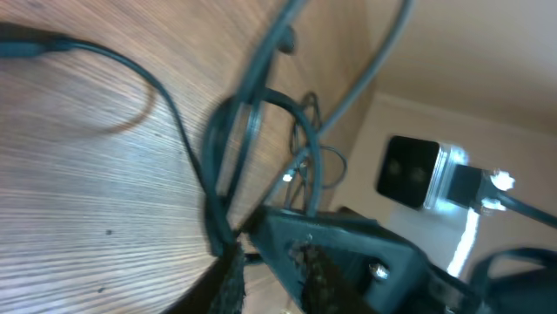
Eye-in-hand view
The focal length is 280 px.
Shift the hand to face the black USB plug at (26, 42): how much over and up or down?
Left 137 mm / up 62 mm
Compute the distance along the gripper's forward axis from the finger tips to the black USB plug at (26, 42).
94 mm
